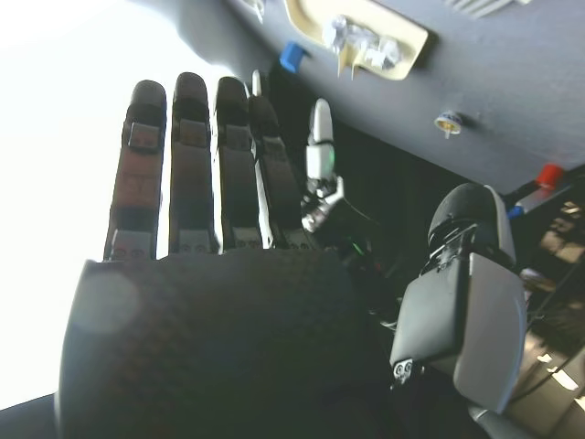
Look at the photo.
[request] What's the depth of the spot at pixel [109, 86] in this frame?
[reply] 39.2 cm
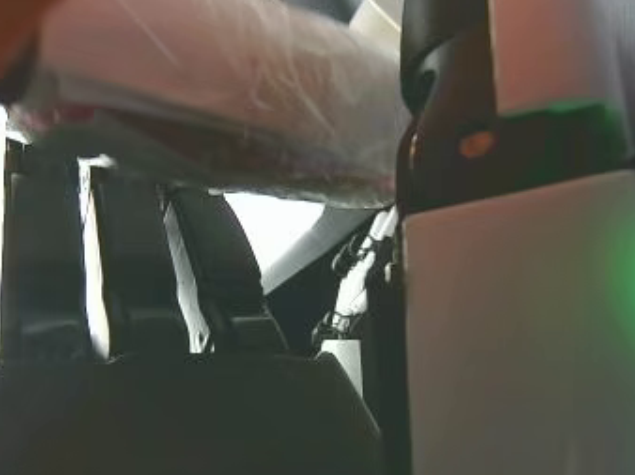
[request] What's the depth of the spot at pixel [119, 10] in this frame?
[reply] 9.5 cm
